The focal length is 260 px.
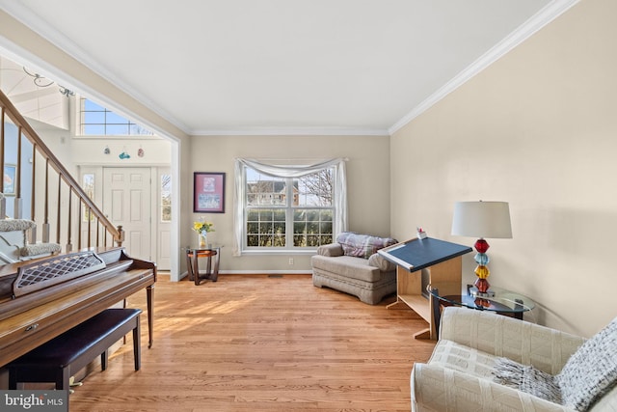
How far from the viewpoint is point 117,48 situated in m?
2.26

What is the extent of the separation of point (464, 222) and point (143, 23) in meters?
2.81

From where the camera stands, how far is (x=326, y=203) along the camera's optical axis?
4.79 metres

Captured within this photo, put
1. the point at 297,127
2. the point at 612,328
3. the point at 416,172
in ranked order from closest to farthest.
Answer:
the point at 612,328, the point at 416,172, the point at 297,127

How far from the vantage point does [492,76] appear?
7.60ft

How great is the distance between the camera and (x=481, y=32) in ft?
6.70

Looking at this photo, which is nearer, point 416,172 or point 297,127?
point 416,172

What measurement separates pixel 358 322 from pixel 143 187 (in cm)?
434

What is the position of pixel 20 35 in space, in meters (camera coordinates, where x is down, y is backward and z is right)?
(-1.23, -1.87, -2.07)

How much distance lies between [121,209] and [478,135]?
18.2 feet

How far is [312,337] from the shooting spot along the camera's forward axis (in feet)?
8.18

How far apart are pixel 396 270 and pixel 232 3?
3135 mm

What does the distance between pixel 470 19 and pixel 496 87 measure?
2.18ft

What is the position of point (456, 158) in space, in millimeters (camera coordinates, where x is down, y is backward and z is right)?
(-509, -2807, 1595)

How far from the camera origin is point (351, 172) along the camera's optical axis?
4633mm

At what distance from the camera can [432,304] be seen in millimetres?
2465

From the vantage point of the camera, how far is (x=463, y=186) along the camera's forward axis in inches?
107

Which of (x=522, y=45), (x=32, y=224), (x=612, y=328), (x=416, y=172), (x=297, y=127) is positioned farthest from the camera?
(x=297, y=127)

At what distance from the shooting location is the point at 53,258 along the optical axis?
1639mm

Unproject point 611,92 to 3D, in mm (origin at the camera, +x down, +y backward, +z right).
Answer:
(-640, -1465, 1706)

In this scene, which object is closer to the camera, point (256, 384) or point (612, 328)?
point (612, 328)

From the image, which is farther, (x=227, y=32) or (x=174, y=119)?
(x=174, y=119)

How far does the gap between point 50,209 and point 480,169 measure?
6.46 m
